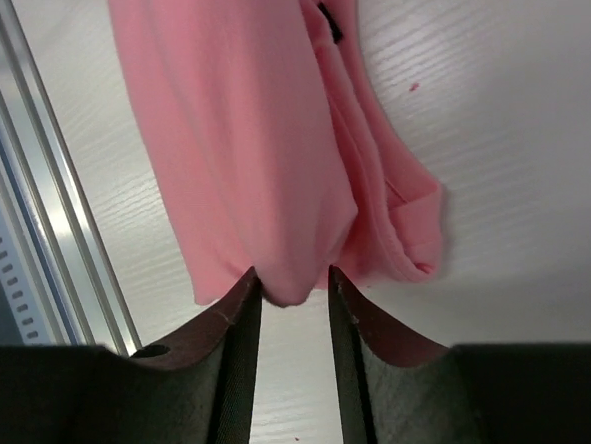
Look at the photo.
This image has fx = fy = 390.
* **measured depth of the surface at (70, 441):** 3.2 cm
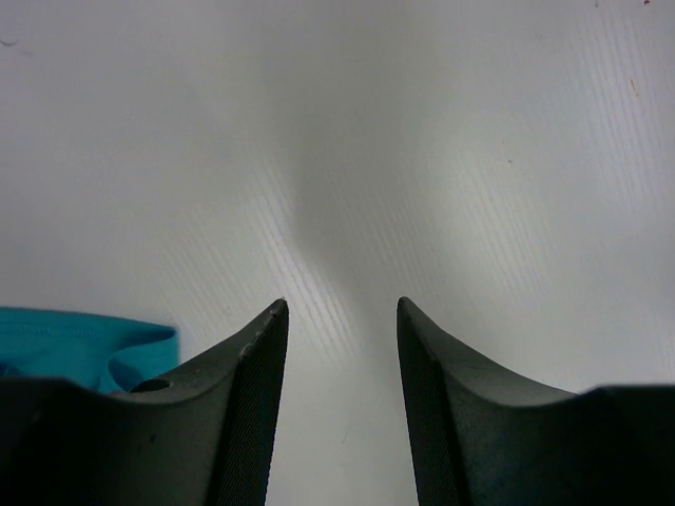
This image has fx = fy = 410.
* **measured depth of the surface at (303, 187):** 25.7 cm
